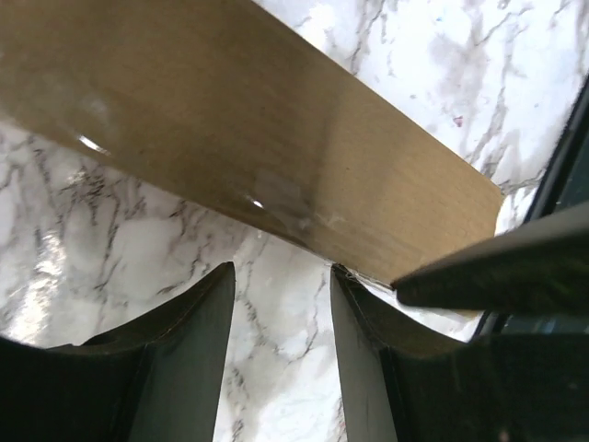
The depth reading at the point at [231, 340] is 20.3 cm.
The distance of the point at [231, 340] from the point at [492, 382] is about 18.8 cm.
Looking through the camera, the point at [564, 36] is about 27.3 cm away.
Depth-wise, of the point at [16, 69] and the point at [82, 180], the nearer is the point at [16, 69].
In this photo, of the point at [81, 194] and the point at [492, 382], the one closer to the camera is the point at [492, 382].
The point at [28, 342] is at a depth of 16.1 cm.
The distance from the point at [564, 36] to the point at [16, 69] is 34.9 cm.
